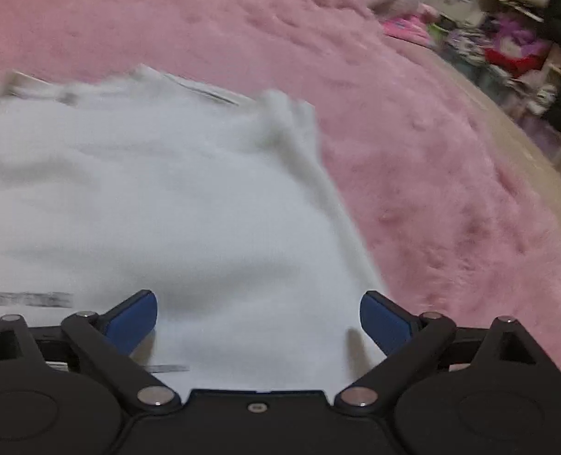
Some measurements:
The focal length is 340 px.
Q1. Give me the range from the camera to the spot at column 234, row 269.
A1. 7.1 inches.

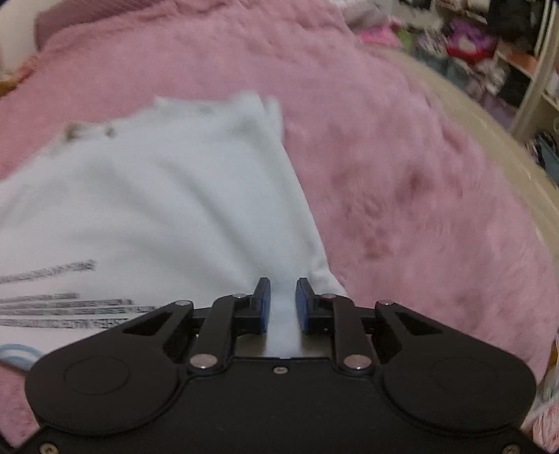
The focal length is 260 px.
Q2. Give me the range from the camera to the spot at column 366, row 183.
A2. 8.0 inches.

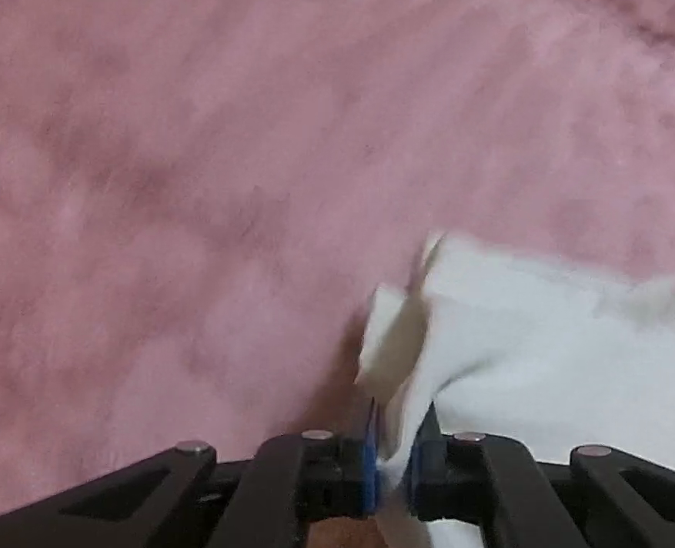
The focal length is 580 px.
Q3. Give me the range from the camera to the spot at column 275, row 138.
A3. 15.9 inches.

